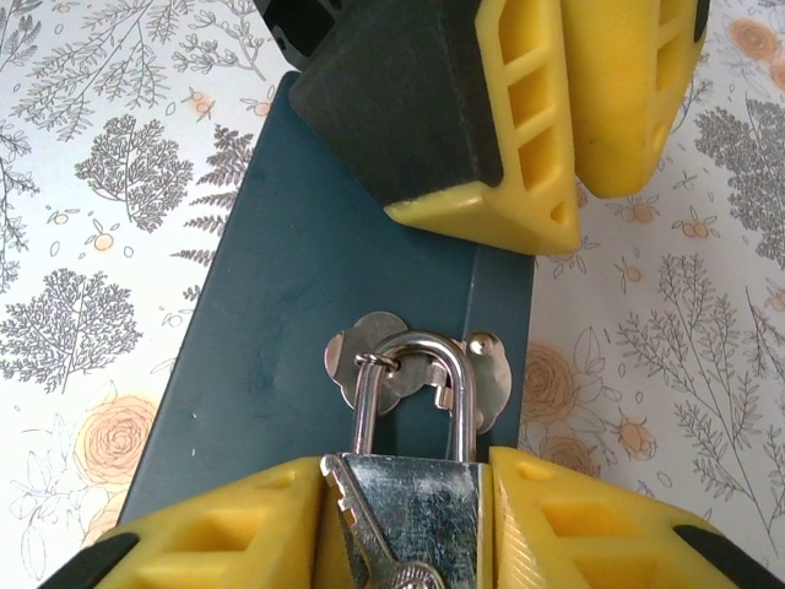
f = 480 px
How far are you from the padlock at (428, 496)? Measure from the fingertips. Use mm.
Around 14 millimeters to the padlock at (428, 496).

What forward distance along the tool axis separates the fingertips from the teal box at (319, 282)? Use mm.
About 33 millimeters, forward only.

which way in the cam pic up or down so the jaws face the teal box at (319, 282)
It's up.

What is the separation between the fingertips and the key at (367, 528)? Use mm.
My estimate: 17 millimeters.

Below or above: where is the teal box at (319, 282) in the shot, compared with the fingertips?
In the shot, the teal box at (319, 282) is above the fingertips.

